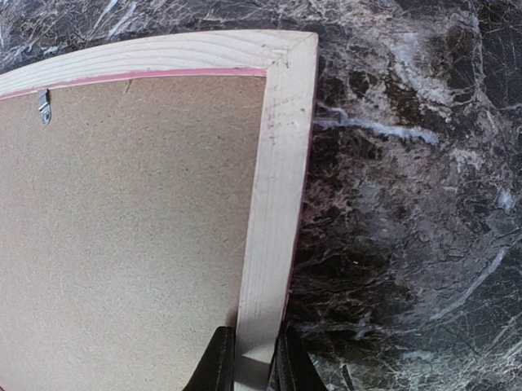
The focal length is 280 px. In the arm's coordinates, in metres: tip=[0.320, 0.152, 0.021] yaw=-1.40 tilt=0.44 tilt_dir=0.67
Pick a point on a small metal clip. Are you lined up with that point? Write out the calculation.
Small metal clip: pixel (44, 106)
Spot straight below the gripper: (261, 323)
Error right in the picture ≈ -0.112 m
Error up in the picture ≈ 0.099 m
Picture right, in the arm's axes = (cos(yaw), sin(yaw)) = (cos(-1.40), sin(-1.40)) = (0.170, -0.985)
Picture up, in the arm's axes = (-sin(yaw), cos(yaw)) = (0.985, 0.170)
Move = error right × picture right + error up × picture up = -0.112 × (0.170, -0.985) + 0.099 × (0.985, 0.170) = (0.078, 0.127) m
New position = tip + move = (0.320, 0.152) + (0.078, 0.127) = (0.398, 0.279) m
Distance to move = √(0.078² + 0.127²) = 0.149 m
Lined up (within 0.02 m)? 0.149 ≥ 0.02, so no
